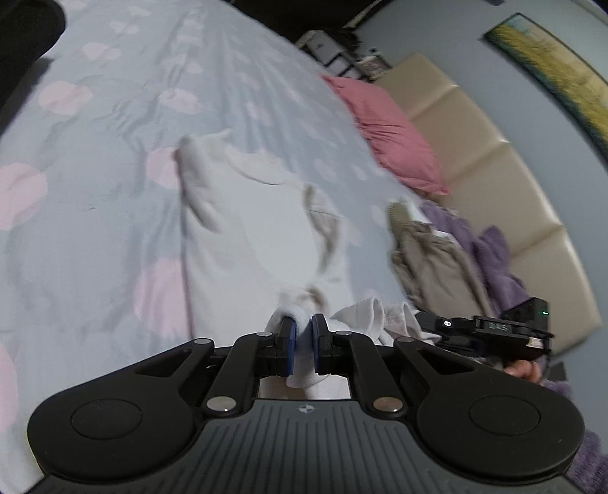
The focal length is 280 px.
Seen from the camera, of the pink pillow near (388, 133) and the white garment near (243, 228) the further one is the pink pillow.
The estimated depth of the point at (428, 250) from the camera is 0.617 metres.
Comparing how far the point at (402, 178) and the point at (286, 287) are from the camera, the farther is the point at (402, 178).
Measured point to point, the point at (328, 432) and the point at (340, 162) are 0.667 metres apart.
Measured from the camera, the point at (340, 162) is 0.662 metres away.
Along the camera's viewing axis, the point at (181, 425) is 0.051 metres out.
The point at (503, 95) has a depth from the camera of 1.074 metres.
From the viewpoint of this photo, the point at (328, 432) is 0.053 metres away.
